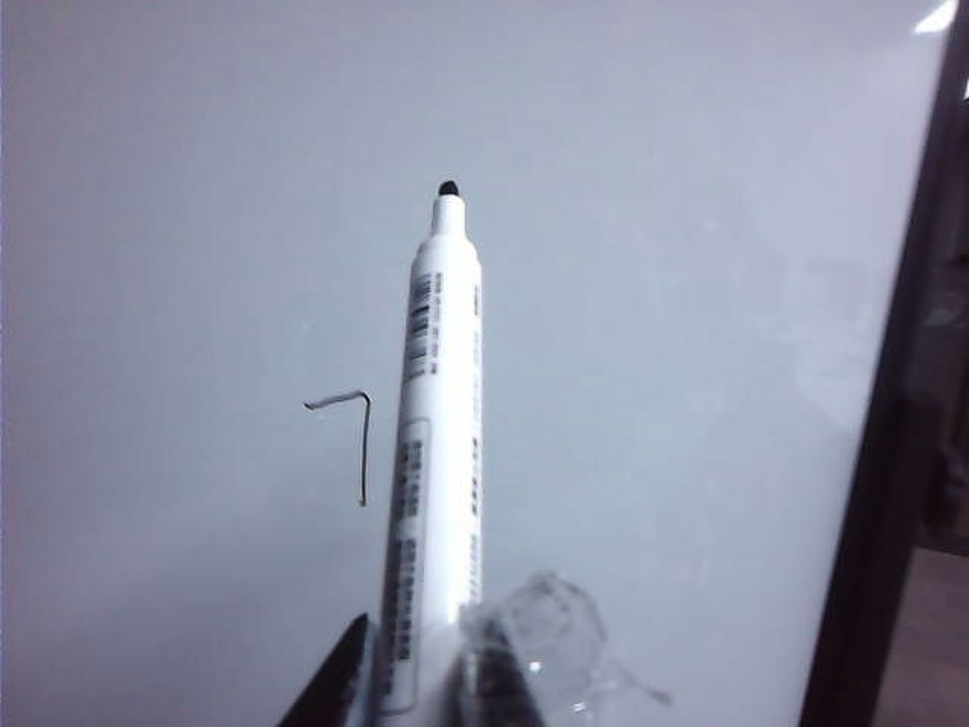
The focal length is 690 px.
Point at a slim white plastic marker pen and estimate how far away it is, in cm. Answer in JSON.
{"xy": [432, 576], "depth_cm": 9.5}
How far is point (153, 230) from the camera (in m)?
0.51
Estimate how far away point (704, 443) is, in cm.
43.4
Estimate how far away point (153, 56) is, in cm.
48.5
